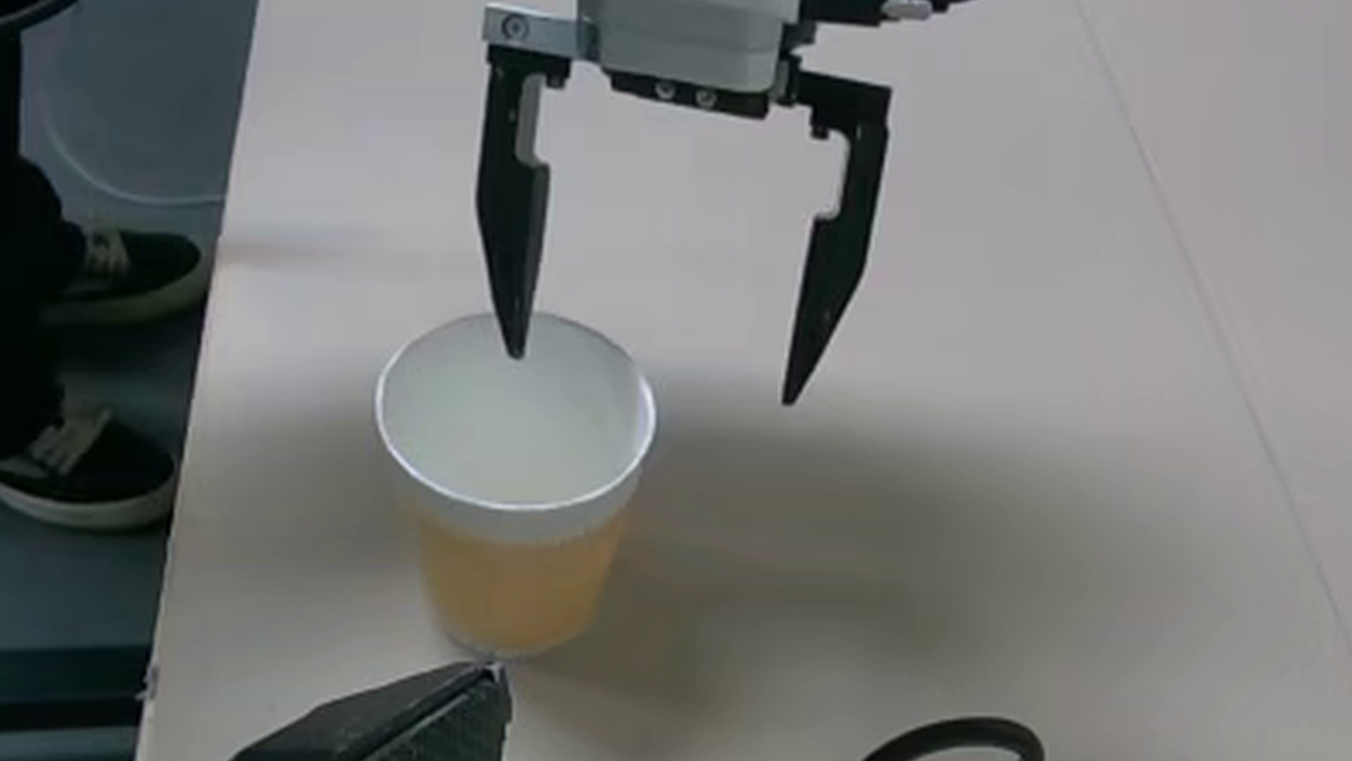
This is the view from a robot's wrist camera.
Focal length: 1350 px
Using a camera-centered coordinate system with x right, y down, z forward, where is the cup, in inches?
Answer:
(-3.7, -1.2, 15.2)
